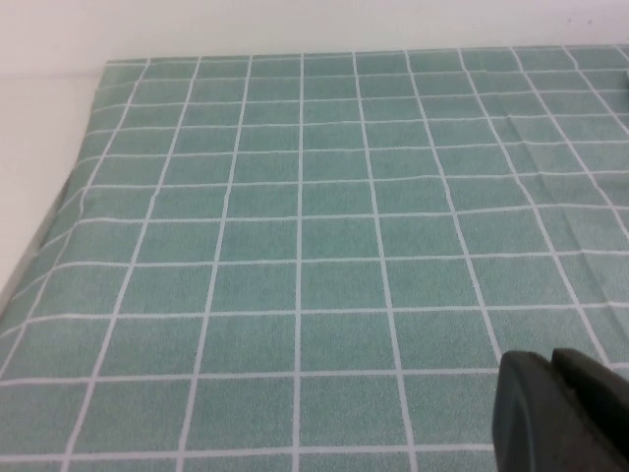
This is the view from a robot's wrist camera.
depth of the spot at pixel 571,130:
442 millimetres
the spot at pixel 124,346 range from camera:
291 millimetres
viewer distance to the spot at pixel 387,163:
414 millimetres
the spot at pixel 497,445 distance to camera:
116 millimetres
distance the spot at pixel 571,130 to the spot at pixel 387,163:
143 millimetres
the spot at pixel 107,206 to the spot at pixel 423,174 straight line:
206 millimetres
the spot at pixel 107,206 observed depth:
381 millimetres
